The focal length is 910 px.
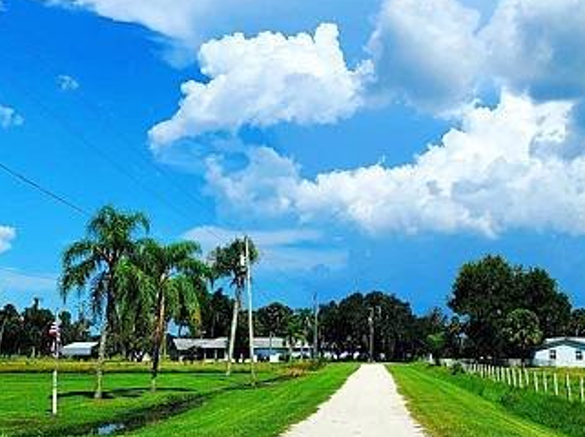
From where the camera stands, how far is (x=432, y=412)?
2819 centimetres

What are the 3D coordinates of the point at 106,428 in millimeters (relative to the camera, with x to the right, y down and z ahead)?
(-5262, 6000, 26738)

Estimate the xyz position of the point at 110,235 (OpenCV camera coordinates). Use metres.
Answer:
(-8.74, 0.83, 44.99)

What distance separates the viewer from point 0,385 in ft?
191

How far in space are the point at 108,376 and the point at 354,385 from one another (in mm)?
28266

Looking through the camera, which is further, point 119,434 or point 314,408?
point 314,408

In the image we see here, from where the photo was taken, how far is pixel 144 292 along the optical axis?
5158 cm

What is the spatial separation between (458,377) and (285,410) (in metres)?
39.4

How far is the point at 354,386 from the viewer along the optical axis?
48.4 meters

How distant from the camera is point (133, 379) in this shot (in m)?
65.7

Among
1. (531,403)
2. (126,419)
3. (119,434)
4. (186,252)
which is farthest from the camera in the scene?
(186,252)

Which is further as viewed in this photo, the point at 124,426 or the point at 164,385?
the point at 164,385

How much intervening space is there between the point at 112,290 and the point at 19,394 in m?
6.63

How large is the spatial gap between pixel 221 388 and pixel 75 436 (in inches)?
1112

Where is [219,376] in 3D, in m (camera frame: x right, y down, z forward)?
(-5.91, 12.97, 76.21)

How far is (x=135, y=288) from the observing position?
170 ft

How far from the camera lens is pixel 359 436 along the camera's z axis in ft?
68.4

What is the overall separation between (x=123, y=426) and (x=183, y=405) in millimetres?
9808

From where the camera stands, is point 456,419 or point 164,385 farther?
point 164,385

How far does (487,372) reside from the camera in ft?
230

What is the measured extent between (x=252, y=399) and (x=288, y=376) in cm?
3916

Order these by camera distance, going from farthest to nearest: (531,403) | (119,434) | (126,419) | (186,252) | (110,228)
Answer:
(186,252) > (110,228) > (531,403) > (126,419) > (119,434)

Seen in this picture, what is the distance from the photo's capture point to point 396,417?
87.0ft
